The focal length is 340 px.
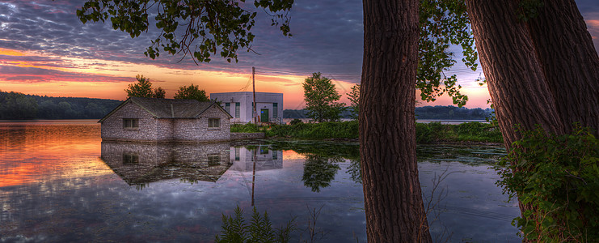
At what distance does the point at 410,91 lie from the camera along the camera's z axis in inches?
125

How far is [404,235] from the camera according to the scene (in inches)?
125

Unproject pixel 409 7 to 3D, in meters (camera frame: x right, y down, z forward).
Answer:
(0.99, -1.03, 3.10)

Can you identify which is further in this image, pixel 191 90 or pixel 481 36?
pixel 191 90

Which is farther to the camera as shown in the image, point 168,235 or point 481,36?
point 168,235

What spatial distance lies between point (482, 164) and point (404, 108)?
16208 millimetres

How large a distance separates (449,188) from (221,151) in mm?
15484

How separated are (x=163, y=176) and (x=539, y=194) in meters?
12.9

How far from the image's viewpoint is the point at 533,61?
360 cm

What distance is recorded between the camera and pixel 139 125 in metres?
30.6

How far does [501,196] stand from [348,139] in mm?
23364

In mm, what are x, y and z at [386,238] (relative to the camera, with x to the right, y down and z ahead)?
(813, 1088, 3195)

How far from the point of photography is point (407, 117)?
3.16m

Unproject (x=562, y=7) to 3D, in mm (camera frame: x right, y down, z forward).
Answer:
(2859, -1236, 3734)

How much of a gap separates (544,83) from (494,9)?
36.7 inches

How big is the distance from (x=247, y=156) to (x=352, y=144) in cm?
1206

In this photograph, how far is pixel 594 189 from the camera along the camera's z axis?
271 cm

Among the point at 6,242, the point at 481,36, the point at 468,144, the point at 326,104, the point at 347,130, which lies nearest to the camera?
the point at 481,36

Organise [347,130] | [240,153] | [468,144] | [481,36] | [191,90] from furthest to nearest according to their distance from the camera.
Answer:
[191,90]
[347,130]
[468,144]
[240,153]
[481,36]

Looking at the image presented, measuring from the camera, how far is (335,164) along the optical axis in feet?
55.3

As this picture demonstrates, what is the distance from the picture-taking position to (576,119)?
11.6 feet

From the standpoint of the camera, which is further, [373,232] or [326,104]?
[326,104]

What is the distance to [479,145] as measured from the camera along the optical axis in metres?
28.0
